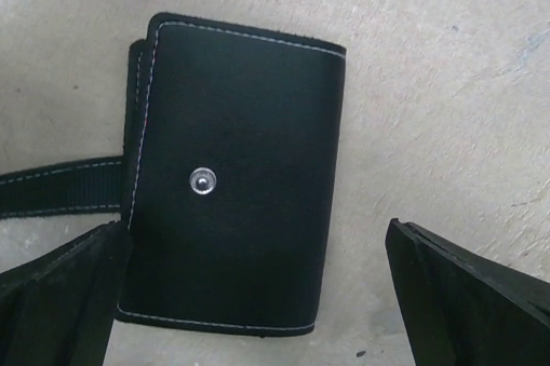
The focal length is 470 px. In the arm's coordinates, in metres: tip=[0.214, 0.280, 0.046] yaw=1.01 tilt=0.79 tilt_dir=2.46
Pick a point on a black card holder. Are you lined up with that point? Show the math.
Black card holder: at (235, 86)
Going straight down, the gripper lands at: (254, 213)
Offset right in the picture ≈ -0.006 m
Offset up in the picture ≈ 0.042 m
Picture right, in the arm's axes = (cos(yaw), sin(yaw)) = (cos(1.01), sin(1.01)) = (0.532, 0.847)
Picture up, in the arm's axes = (-sin(yaw), cos(yaw)) = (-0.847, 0.532)
Move = offset right × picture right + offset up × picture up = -0.006 × (0.532, 0.847) + 0.042 × (-0.847, 0.532) = (-0.039, 0.017) m
New position = tip + move = (0.214, 0.280) + (-0.039, 0.017) = (0.175, 0.297) m
Length of the move = √((-0.039)² + 0.017²) = 0.043 m
Lined up (within 0.02 m)? 0.043 ≥ 0.02, so no
